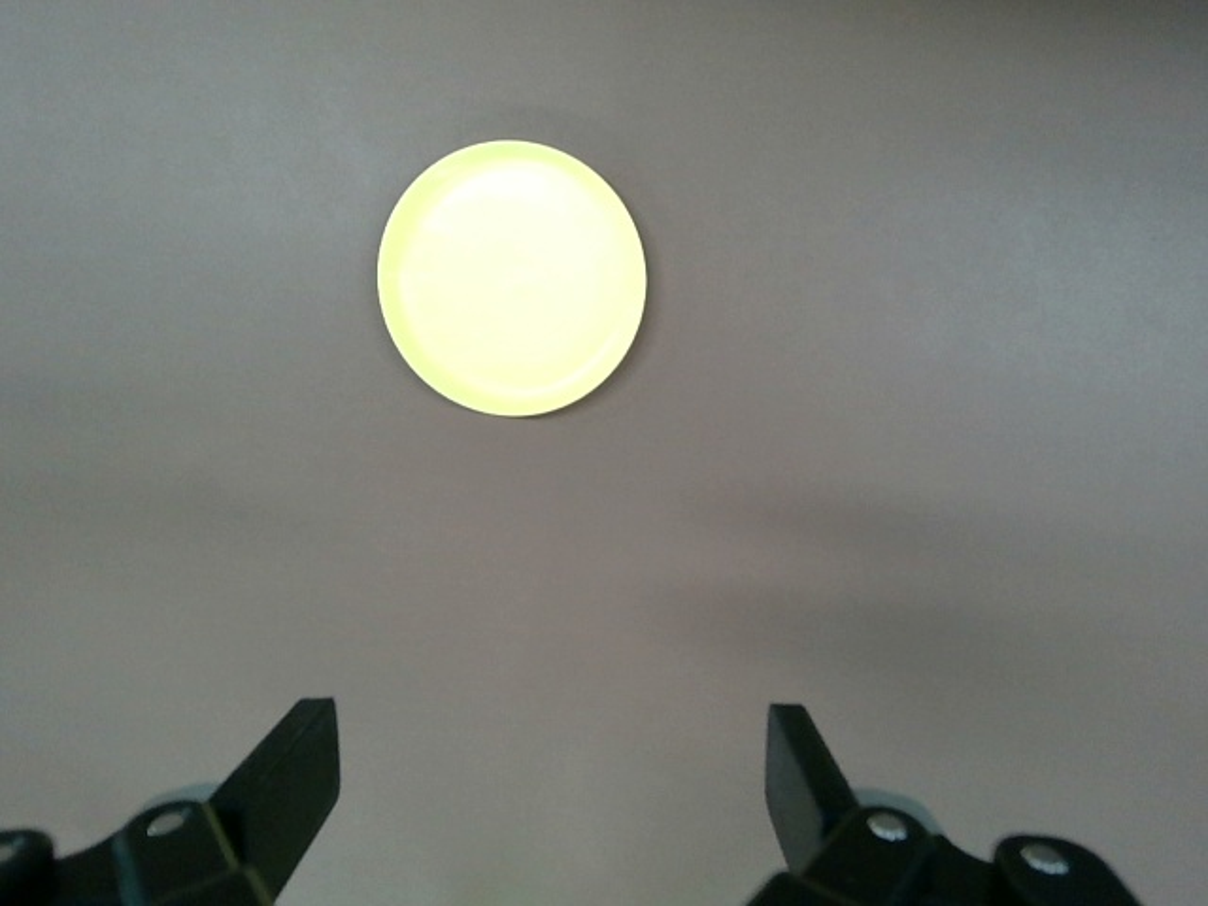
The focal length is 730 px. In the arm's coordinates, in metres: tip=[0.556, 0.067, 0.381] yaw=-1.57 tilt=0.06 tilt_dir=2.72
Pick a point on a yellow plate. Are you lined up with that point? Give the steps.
Yellow plate: pixel (512, 274)
Spot straight below the gripper: (602, 447)
Gap right in the image ≈ -0.061 m
Gap up in the image ≈ 0.125 m
Image right, in the arm's axes = (cos(yaw), sin(yaw)) = (cos(-1.57), sin(-1.57)) = (0.001, -1.000)
Image up, in the arm's axes = (-sin(yaw), cos(yaw)) = (1.000, 0.001)
Move = gap right · image right + gap up · image up = -0.061 · (0.001, -1.000) + 0.125 · (1.000, 0.001) = (0.125, 0.061) m
Goal = tip + move = (0.556, 0.067) + (0.125, 0.061) = (0.681, 0.128) m
Distance to move = √(0.125² + 0.061²) = 0.139 m
Lined up (within 0.02 m)? 0.139 ≥ 0.02, so no
